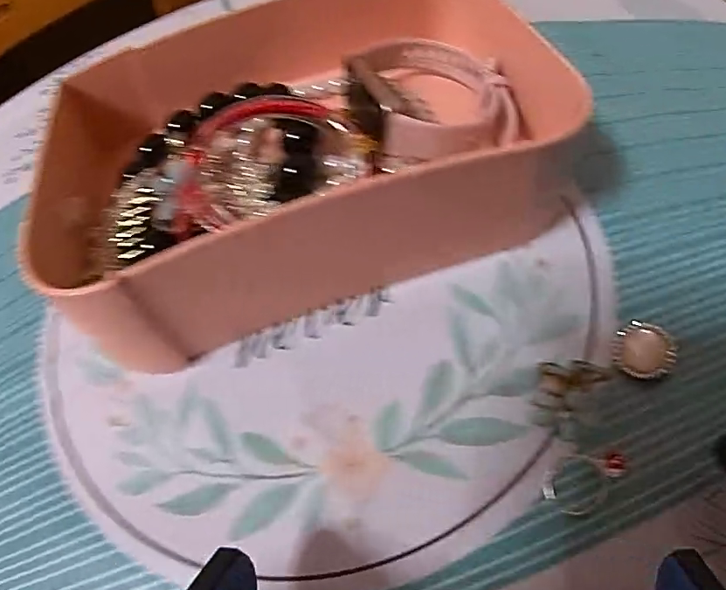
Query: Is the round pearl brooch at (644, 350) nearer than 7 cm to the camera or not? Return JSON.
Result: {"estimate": false}
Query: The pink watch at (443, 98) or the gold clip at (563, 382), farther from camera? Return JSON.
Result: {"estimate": "pink watch"}
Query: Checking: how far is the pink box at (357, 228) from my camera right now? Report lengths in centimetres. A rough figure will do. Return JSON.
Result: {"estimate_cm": 14}
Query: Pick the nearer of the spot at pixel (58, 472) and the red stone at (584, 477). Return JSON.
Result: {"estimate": "red stone at (584, 477)"}
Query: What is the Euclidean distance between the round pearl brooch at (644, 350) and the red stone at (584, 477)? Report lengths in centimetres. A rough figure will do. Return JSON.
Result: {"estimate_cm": 4}
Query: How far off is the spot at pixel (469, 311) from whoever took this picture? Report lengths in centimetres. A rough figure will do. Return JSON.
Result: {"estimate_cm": 16}
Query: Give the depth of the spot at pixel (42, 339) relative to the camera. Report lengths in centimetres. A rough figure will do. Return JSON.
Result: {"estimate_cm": 18}
